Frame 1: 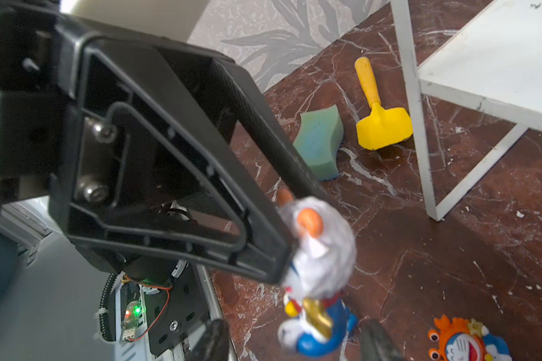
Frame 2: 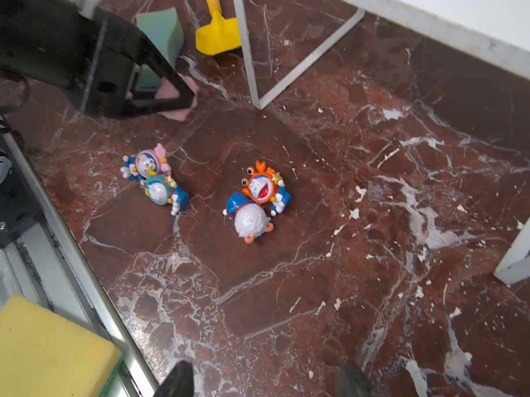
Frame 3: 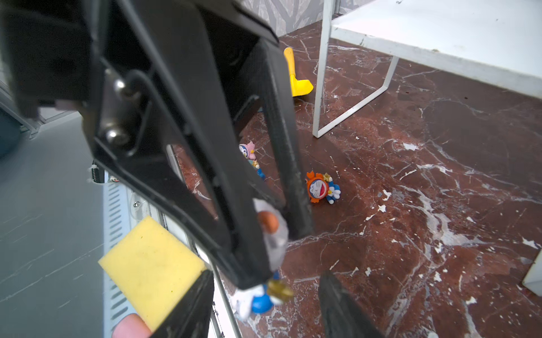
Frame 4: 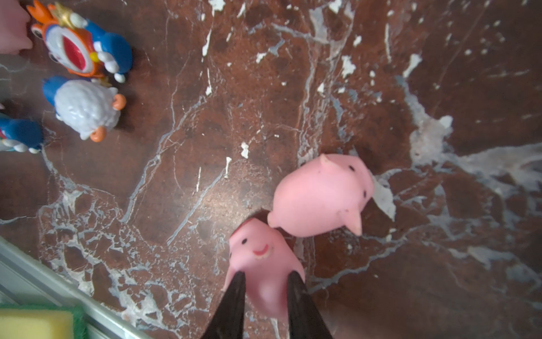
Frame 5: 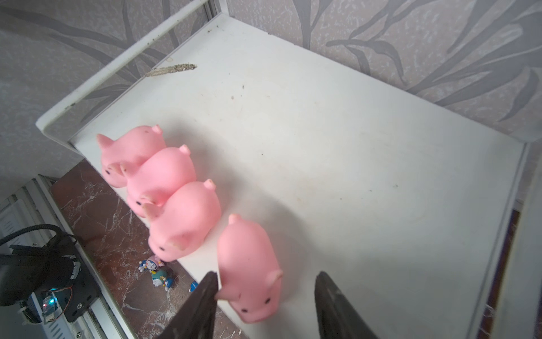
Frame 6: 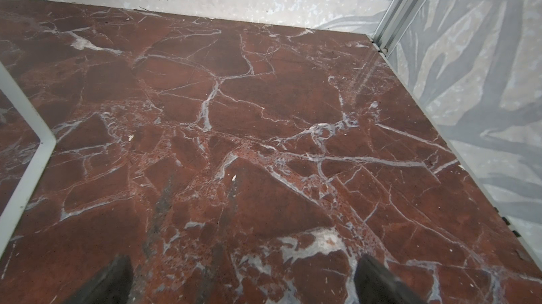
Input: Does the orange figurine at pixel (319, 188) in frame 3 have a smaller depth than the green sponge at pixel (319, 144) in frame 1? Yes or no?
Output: Yes
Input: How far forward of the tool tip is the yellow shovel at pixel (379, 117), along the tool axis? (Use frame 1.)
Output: 35.8cm
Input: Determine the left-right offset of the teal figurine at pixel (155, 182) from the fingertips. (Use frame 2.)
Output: Left by 10.3cm
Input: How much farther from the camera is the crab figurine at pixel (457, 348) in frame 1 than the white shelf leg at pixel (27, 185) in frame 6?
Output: 4.9cm
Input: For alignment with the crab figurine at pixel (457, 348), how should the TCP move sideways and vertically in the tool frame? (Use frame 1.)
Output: Right by 12.1cm and down by 12.6cm
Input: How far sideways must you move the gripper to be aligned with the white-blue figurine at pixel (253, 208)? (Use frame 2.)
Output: Left by 0.5cm
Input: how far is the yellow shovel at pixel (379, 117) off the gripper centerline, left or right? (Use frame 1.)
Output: Right by 13.2cm
